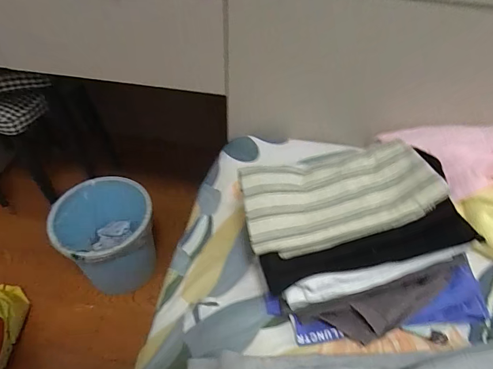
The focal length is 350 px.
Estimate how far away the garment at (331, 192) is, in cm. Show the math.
Opposite edges: (245, 216), (444, 181)
Actual size ≈ 25.1 cm
Apparent size = √((444 - 245)² + (216 - 181)²) = 202 px
Depth = focal length × actual size / apparent size = 350 × 25.1 / 202 = 43.5 cm
